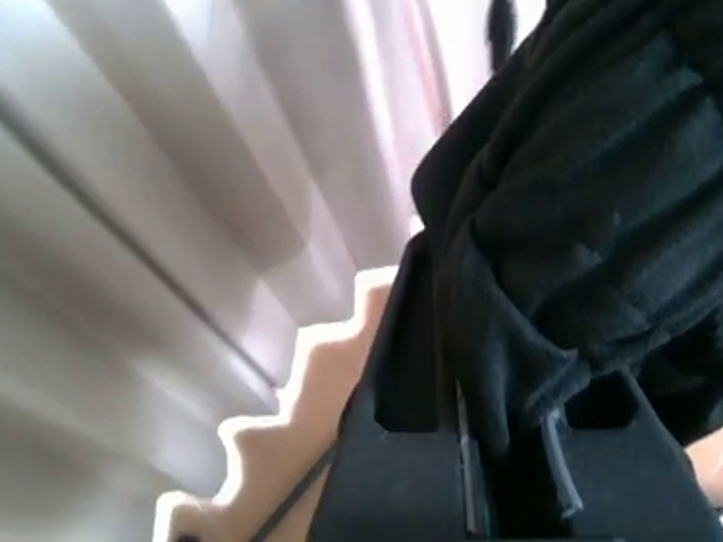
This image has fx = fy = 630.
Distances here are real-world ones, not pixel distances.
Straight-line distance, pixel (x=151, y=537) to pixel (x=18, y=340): 67 centimetres.
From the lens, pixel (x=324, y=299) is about 139 centimetres away.
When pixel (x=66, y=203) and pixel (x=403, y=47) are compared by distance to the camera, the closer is pixel (x=66, y=203).
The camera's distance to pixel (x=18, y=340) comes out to 85 centimetres.
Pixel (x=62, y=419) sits 99 centimetres from the camera.
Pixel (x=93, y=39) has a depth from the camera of 71 centimetres.
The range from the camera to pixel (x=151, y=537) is 134 centimetres.
